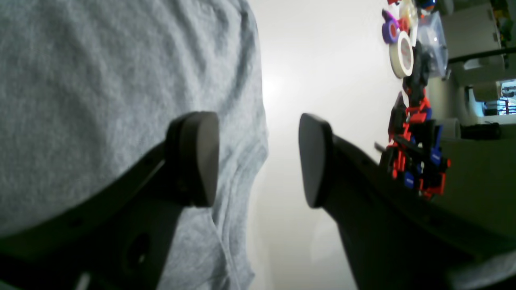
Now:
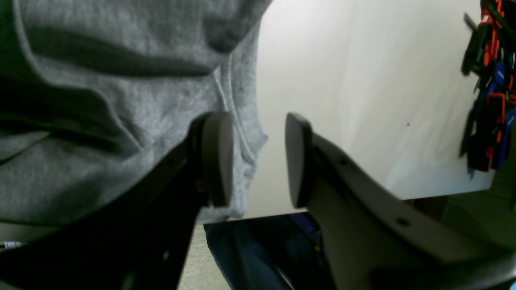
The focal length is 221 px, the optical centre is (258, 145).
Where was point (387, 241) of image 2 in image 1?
on the gripper
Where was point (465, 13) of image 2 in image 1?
[376, 140]
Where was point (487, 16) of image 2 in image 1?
[391, 140]
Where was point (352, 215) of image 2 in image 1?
on the gripper
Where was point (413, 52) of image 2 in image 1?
hidden
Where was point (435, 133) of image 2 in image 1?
hidden
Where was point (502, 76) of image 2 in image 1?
[410, 181]
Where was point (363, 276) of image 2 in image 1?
on the gripper
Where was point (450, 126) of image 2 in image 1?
hidden
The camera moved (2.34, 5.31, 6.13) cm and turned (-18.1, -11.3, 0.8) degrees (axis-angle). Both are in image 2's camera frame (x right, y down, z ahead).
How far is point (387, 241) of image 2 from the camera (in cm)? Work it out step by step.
Same point in image 1: it moves with the camera, so can't triangulate
Estimated depth ≈ 5.2 cm
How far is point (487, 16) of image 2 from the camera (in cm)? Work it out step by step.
Same point in image 1: (391, 140)
Lens distortion: too large to triangulate
Estimated depth ≈ 37.9 cm
